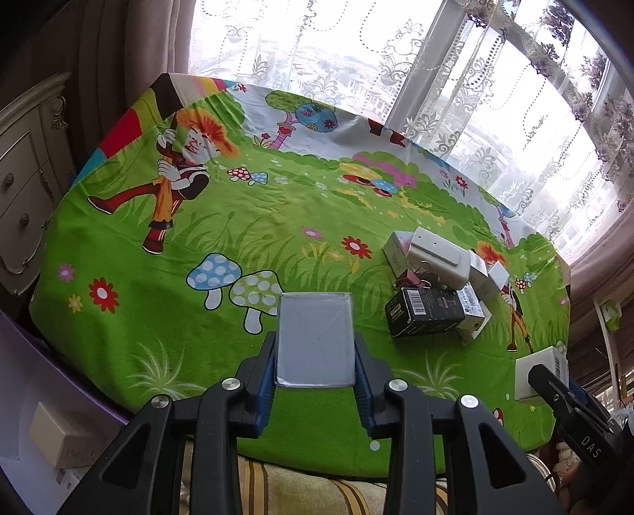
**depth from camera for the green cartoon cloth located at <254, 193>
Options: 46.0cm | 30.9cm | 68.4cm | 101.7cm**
30.9cm

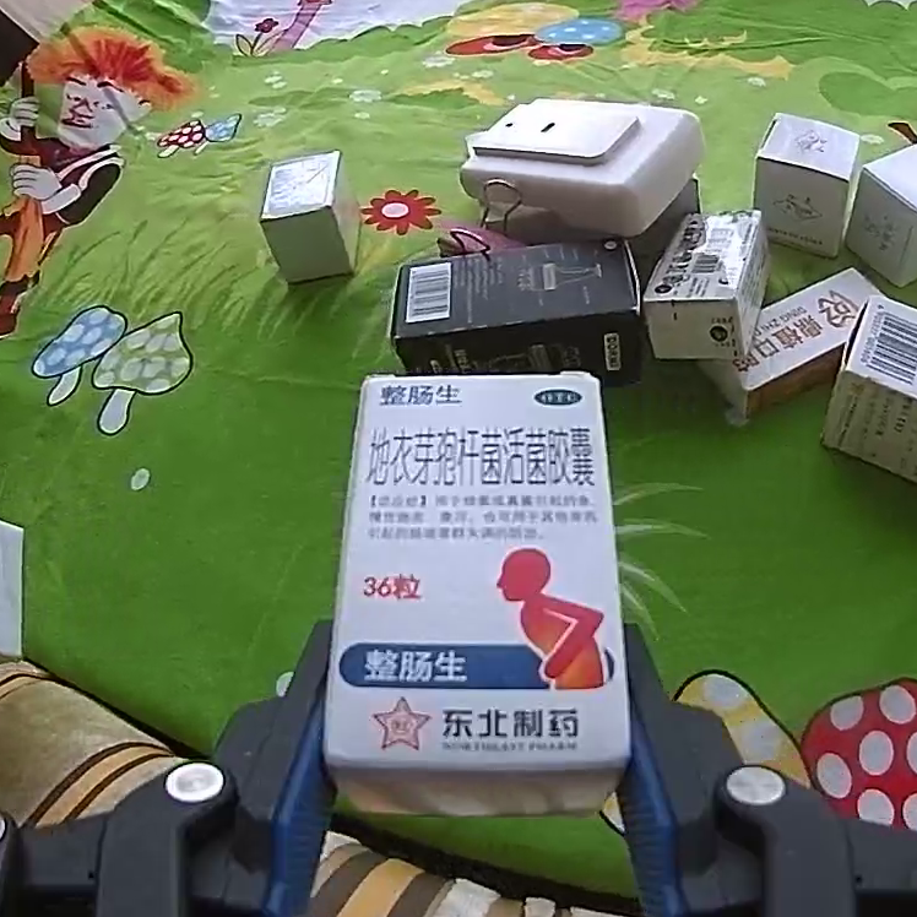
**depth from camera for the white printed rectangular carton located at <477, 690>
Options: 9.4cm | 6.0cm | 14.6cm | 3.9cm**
9.4cm

